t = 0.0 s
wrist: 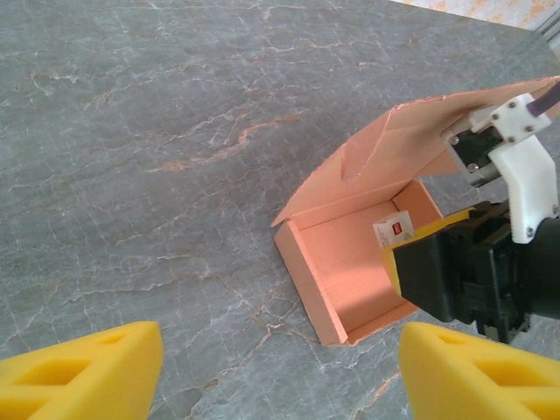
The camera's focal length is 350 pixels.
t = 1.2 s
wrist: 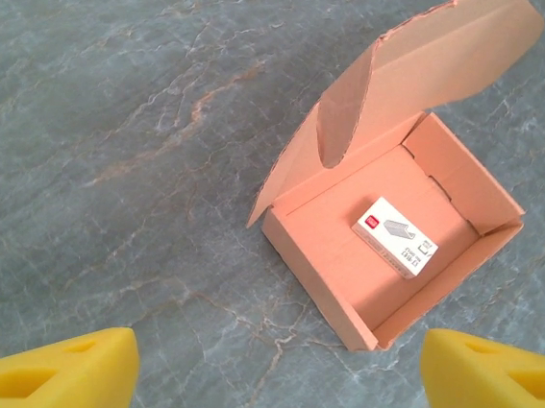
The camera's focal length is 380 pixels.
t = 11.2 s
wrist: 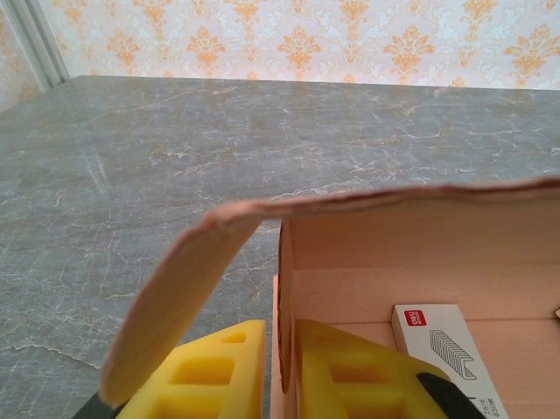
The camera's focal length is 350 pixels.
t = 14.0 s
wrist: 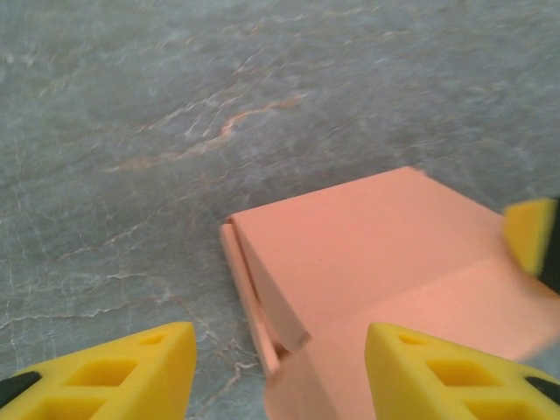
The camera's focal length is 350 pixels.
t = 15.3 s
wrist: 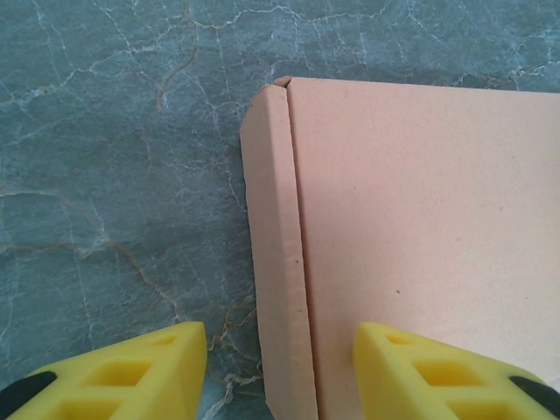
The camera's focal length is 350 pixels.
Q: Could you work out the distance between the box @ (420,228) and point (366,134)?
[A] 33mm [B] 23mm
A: A
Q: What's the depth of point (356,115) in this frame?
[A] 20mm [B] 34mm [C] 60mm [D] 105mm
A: D
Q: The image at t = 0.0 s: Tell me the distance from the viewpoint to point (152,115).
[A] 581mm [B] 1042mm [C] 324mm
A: C
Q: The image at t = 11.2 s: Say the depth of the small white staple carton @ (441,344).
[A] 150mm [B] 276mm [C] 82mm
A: A
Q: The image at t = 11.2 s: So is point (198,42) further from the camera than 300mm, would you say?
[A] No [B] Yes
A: B
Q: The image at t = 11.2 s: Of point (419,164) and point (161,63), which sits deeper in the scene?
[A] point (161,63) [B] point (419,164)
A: A
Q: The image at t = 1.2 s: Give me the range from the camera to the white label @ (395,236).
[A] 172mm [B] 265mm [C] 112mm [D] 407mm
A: B
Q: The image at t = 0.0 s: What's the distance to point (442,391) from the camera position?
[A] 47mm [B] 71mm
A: B
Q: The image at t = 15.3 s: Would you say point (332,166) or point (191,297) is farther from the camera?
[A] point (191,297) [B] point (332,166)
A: A
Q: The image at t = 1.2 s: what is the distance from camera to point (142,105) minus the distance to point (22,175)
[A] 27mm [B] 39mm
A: B
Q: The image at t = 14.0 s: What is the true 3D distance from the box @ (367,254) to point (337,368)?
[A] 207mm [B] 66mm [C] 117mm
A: B
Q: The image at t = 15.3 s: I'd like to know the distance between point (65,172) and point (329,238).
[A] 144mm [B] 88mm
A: B
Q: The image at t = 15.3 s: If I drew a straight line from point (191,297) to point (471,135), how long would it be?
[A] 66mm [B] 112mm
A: B
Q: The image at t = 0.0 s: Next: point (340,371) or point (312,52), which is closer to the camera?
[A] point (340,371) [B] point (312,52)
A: A
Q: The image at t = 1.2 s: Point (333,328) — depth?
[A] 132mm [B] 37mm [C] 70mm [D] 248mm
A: D
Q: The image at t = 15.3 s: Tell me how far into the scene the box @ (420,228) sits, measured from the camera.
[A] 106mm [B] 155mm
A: A
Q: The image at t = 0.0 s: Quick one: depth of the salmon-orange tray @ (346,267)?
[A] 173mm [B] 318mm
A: B
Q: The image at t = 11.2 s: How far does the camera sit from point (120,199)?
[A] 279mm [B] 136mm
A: A
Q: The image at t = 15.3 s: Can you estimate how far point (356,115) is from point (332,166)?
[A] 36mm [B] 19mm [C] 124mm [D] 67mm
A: B
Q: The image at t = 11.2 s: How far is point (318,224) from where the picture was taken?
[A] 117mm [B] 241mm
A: A
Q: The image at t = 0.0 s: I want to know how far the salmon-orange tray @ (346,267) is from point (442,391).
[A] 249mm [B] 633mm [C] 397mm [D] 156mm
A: A
